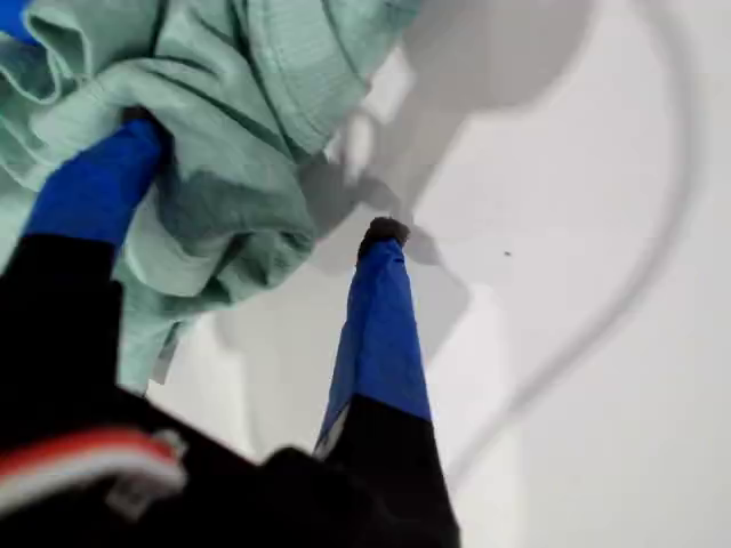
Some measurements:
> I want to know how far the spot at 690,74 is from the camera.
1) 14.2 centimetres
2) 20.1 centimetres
1)
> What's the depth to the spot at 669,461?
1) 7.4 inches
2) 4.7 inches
1)
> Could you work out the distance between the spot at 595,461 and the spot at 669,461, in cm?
2.4 centimetres.
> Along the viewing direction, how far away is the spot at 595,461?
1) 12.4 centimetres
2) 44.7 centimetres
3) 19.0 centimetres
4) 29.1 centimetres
3)
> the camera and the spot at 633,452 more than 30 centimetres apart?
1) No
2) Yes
1)
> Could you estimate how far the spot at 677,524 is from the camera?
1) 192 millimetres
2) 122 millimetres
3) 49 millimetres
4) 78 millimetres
1)
